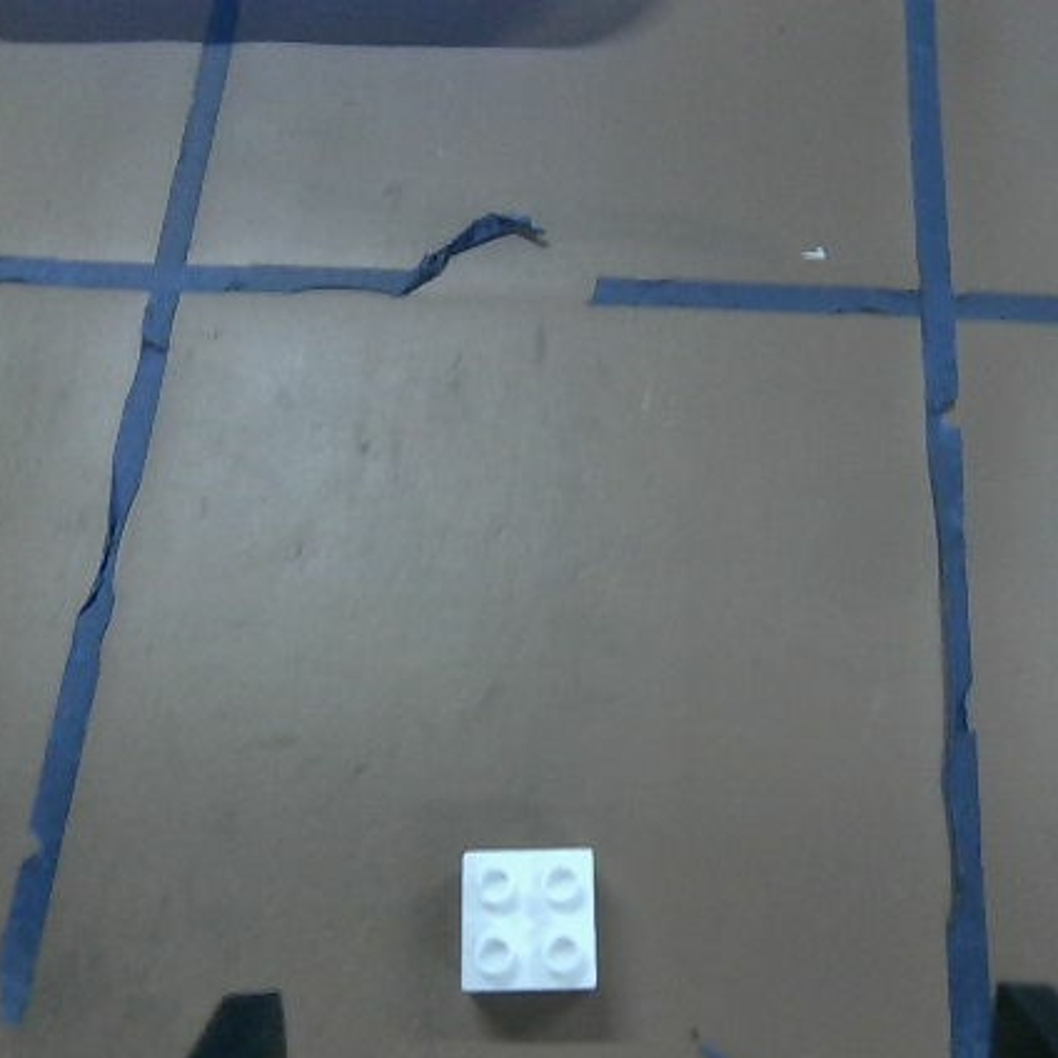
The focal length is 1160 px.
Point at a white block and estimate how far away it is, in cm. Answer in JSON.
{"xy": [527, 897], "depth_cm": 27.3}
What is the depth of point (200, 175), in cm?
37.6
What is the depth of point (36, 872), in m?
0.302
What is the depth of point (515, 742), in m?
0.308
